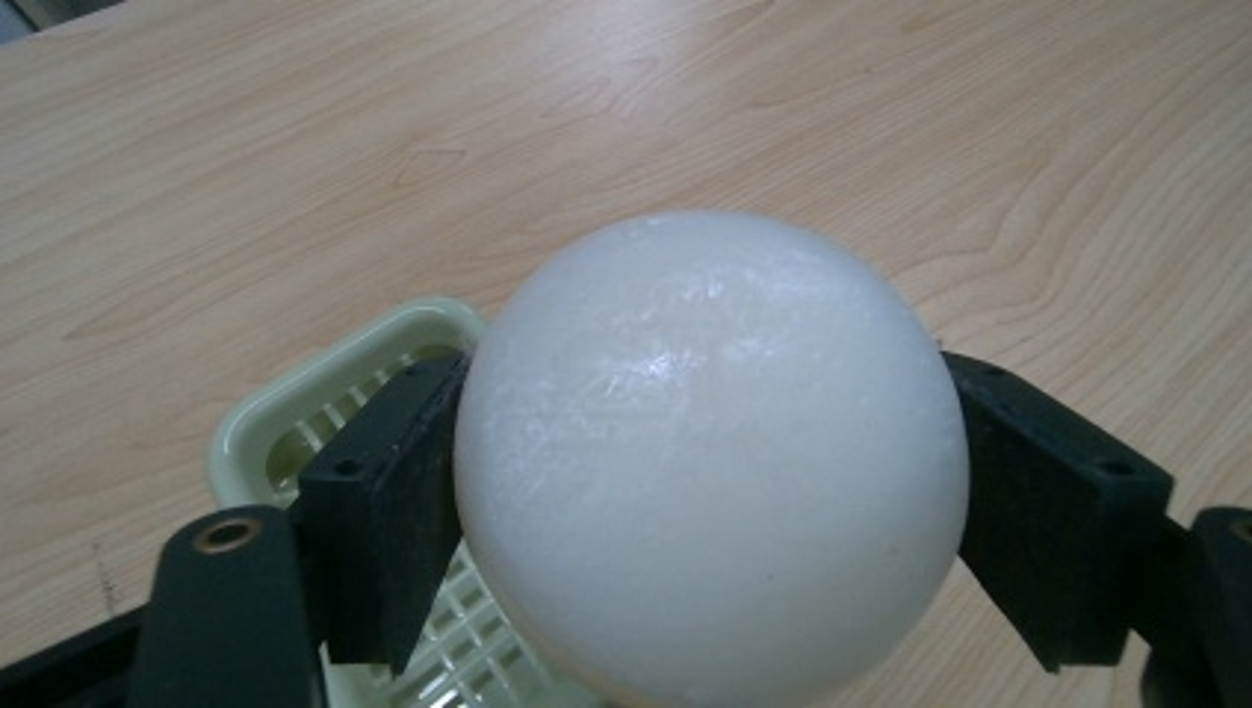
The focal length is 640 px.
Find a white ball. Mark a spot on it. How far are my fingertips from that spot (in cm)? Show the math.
Where the fingertips would meet: pixel (681, 396), depth ~ 11.4 cm
White ball: pixel (716, 467), depth ~ 6.7 cm
Forward = object depth - fingertip depth = 6.7 - 11.4 = -4.7 cm
Right of the fingertips ~ 0.0 cm
Down from the fingertips ~ 0.4 cm
Distance = sqrt(forward**2 + right**2 + down**2) = sqrt((-4.7)**2 + 0.0**2 + 0.4**2) = 4.7 cm
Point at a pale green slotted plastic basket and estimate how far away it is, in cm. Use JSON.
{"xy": [470, 671], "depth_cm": 15.9}
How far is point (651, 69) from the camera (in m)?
0.286
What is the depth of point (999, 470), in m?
0.077
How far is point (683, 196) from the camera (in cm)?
25.2
